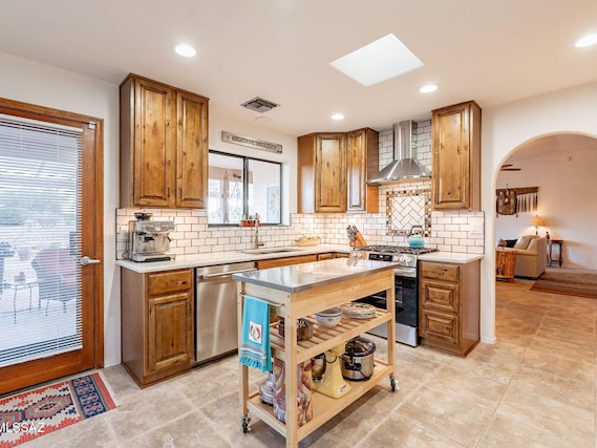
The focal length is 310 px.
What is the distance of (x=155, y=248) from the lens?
275 cm

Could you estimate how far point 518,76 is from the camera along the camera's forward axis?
9.07 feet

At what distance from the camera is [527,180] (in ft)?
30.8

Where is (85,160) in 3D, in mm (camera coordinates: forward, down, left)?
(2646, -551, 1836)

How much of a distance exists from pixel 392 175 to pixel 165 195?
2.56 metres

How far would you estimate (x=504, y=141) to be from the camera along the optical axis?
3.41 metres

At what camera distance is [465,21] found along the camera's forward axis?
2001 millimetres

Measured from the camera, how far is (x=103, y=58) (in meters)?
2.36

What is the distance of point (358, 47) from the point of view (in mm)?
2293

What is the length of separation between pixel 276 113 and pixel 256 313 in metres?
2.57

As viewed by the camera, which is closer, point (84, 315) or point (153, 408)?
point (153, 408)

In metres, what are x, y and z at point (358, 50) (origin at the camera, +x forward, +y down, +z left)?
(2.52, -1.38, -0.47)

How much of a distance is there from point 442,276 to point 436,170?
1.17m

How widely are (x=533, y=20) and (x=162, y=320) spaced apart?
131 inches

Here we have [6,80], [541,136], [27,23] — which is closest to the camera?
[27,23]

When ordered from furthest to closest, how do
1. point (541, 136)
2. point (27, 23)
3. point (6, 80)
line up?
1. point (541, 136)
2. point (6, 80)
3. point (27, 23)

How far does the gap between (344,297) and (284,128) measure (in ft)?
9.32

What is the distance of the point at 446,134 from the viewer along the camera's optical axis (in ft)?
11.3

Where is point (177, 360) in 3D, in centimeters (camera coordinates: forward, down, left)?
(262, 115, 102)

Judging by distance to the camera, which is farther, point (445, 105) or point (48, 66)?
point (445, 105)

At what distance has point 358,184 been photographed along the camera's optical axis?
424 centimetres

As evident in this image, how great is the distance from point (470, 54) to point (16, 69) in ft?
11.3
